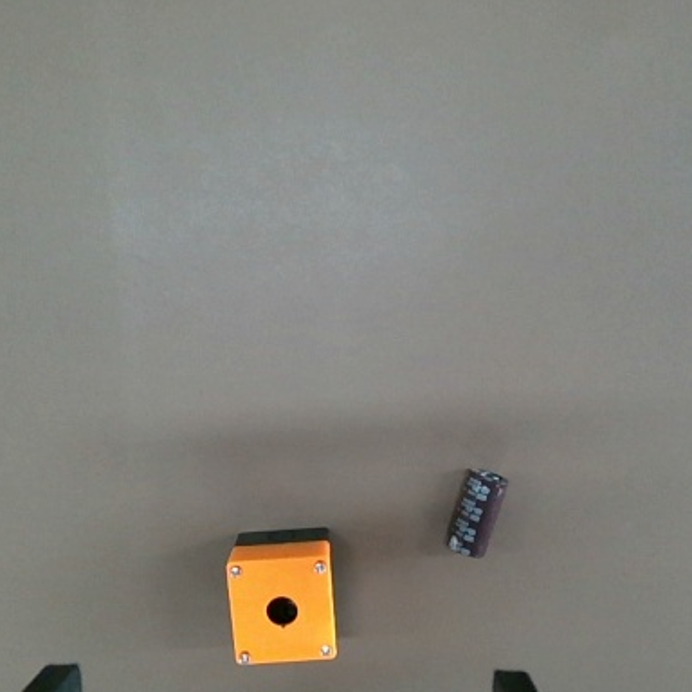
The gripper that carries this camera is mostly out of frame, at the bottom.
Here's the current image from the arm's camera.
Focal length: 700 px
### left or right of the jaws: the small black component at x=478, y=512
Right

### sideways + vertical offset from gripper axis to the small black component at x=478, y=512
Right 11.6 cm, then down 3.9 cm

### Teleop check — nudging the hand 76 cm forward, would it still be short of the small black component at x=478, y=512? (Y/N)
N

